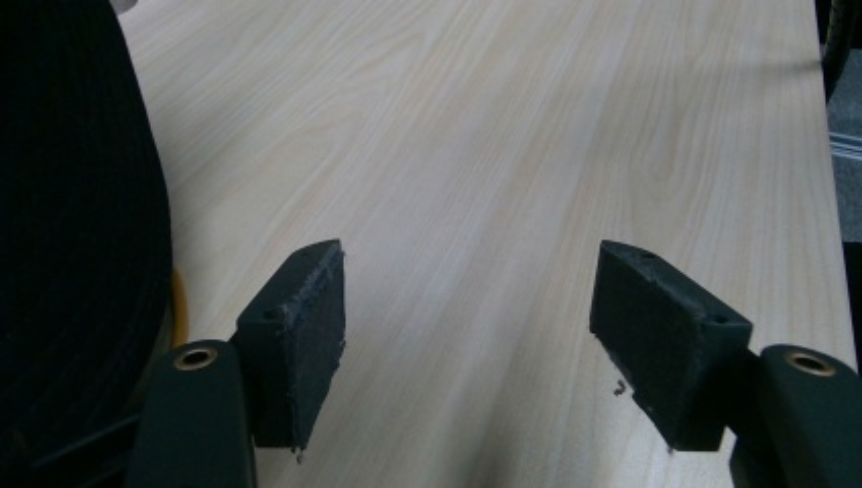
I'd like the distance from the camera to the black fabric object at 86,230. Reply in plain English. 128 millimeters from the camera.
